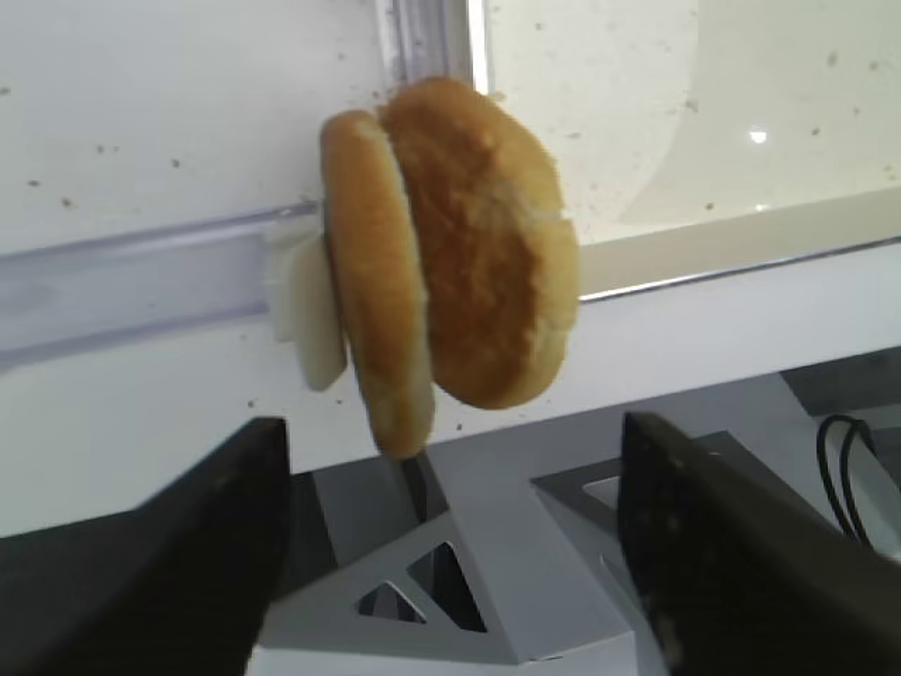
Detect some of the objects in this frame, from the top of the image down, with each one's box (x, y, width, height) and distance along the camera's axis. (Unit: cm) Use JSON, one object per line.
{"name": "clear plastic tray", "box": [0, 0, 472, 365], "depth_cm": 21.1}
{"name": "clear plastic tray", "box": [481, 0, 420, 299], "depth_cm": 23.1}
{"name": "brown bread roll", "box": [380, 77, 199, 331], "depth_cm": 15.9}
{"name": "brown bread roll", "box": [321, 111, 113, 348], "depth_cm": 13.6}

